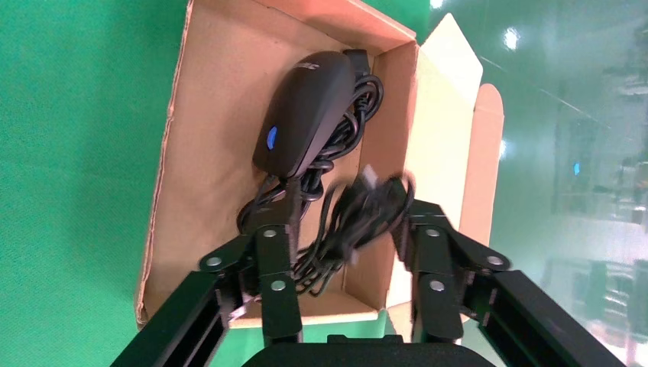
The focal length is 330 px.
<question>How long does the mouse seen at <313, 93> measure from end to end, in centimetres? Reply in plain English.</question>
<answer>Measured along its longest side, the mouse seen at <313, 93> is about 10.3 centimetres.</answer>
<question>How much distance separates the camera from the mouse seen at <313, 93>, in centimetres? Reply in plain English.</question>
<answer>Looking through the camera, the mouse seen at <313, 93> is about 23.3 centimetres away.</answer>
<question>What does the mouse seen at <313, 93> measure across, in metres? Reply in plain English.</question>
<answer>For the mouse seen at <313, 93>, the width is 0.054 metres.</answer>
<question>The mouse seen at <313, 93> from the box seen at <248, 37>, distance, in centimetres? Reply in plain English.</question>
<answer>A string stretched from the mouse seen at <313, 93> to the box seen at <248, 37> would measure 7.3 centimetres.</answer>
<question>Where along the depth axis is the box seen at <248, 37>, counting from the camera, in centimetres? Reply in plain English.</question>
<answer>The depth of the box seen at <248, 37> is 25.4 centimetres.</answer>
